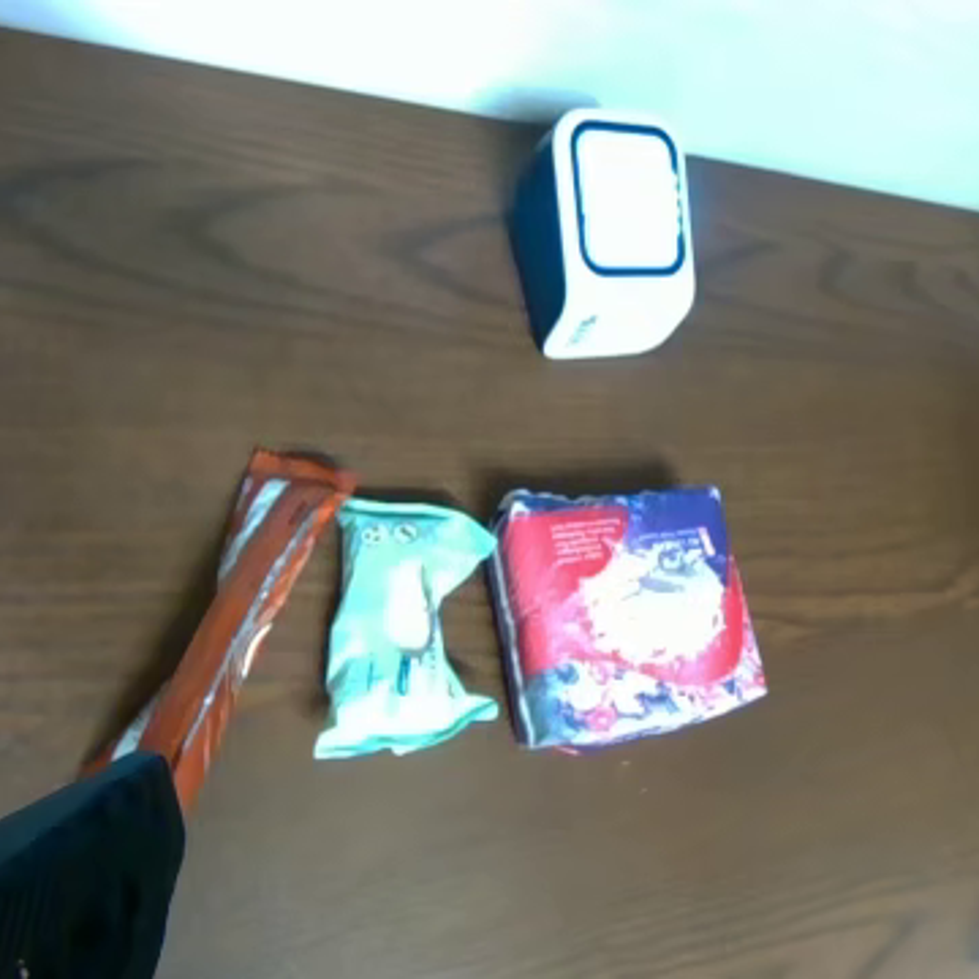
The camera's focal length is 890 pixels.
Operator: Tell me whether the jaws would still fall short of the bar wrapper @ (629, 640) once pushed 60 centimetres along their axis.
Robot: No
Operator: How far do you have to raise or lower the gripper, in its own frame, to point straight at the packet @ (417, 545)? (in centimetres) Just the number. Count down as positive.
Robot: +13.5
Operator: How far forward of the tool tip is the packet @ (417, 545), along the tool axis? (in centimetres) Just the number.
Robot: 29.4
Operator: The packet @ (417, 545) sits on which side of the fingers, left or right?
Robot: left
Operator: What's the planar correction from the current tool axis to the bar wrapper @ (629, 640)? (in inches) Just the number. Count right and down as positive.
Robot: [+0.5, +7.2]
